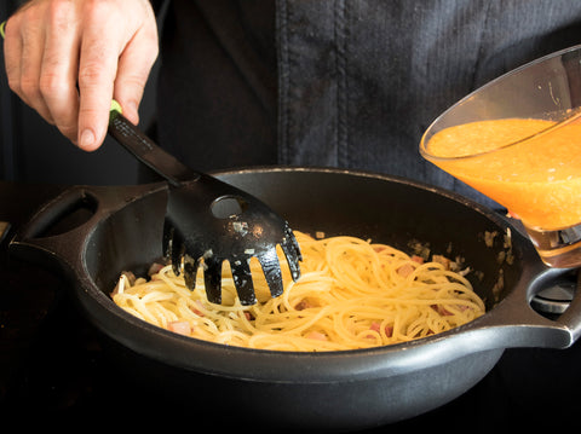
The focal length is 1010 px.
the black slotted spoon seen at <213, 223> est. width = 6.1 cm.
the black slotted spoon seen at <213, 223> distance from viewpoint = 60.2 cm.
